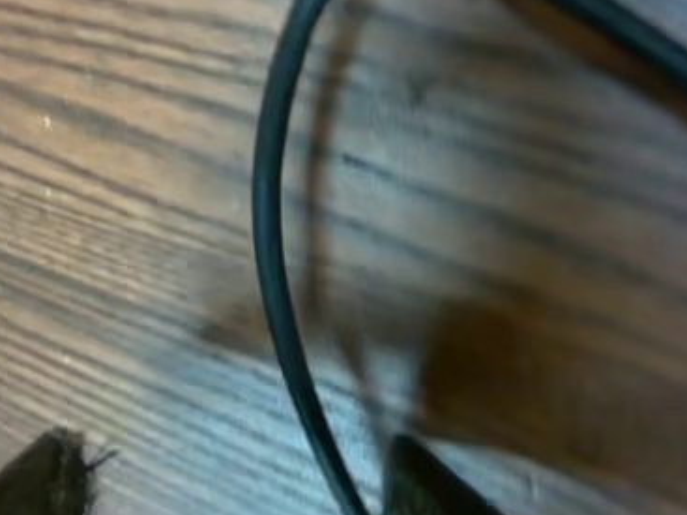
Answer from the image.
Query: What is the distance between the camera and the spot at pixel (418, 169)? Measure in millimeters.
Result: Looking through the camera, the spot at pixel (418, 169) is about 99 mm away.
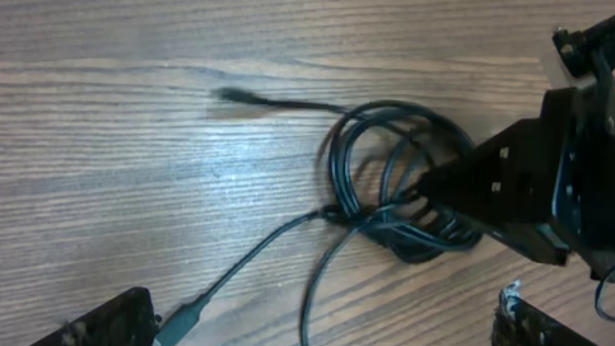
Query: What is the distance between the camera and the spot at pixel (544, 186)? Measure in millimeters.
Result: Looking through the camera, the spot at pixel (544, 186) is about 170 mm away.
